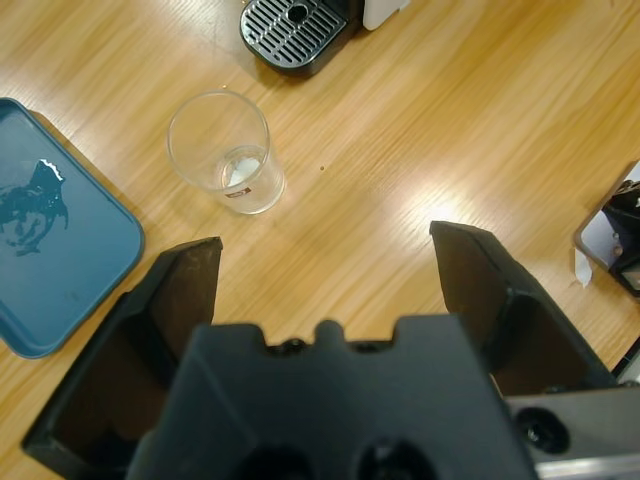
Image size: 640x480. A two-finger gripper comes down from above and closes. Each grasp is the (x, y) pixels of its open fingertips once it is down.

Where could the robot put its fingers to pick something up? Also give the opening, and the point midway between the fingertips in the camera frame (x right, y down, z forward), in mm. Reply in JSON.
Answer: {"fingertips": [[183, 190], [273, 116]], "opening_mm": 90, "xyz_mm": [-76, -82, 231]}

